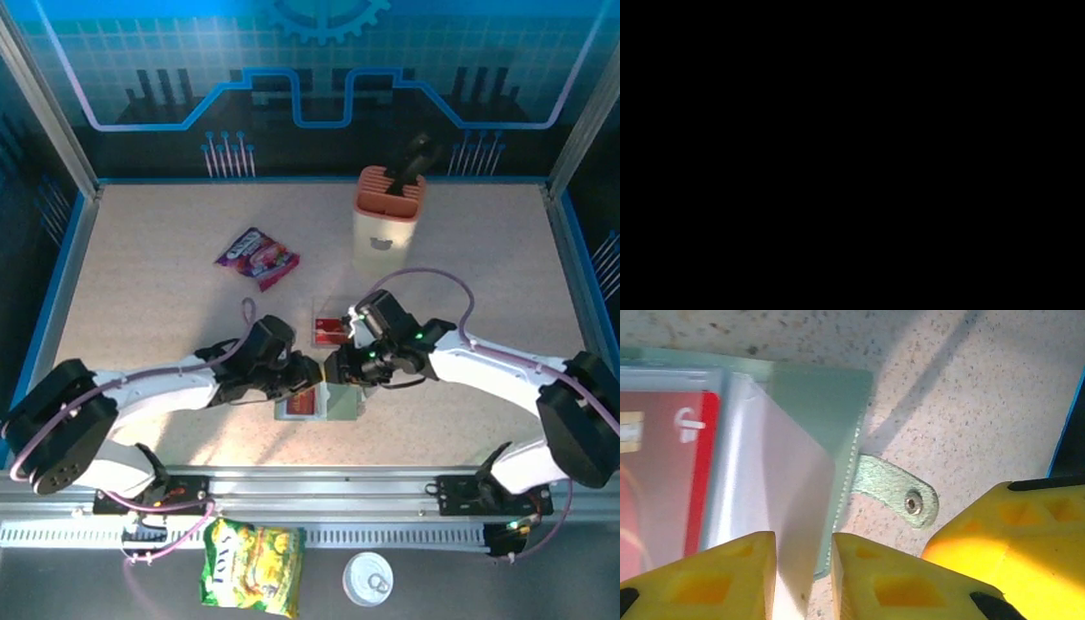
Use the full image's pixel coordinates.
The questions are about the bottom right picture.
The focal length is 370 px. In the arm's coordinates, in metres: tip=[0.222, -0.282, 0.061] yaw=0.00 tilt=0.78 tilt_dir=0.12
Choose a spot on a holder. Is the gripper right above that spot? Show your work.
Holder: pixel (822, 391)
Where the gripper would land: (717, 488)
Gap right in the picture ≈ 0.054 m
Gap up in the picture ≈ 0.019 m
Picture right, in the arm's axes = (cos(yaw), sin(yaw)) = (cos(0.00), sin(0.00)) = (1.000, 0.000)
Picture up, in the arm's axes = (-sin(yaw), cos(yaw)) = (0.000, 1.000)
Move = gap right * picture right + gap up * picture up = 0.054 * (1.000, 0.000) + 0.019 * (0.000, 1.000) = (0.054, 0.019) m
Goal = tip + move = (0.222, -0.282) + (0.054, 0.019) = (0.276, -0.263) m
Length of the move = sqrt(0.054^2 + 0.019^2) = 0.057 m
Lined up (within 0.02 m)? 0.057 >= 0.02, so no
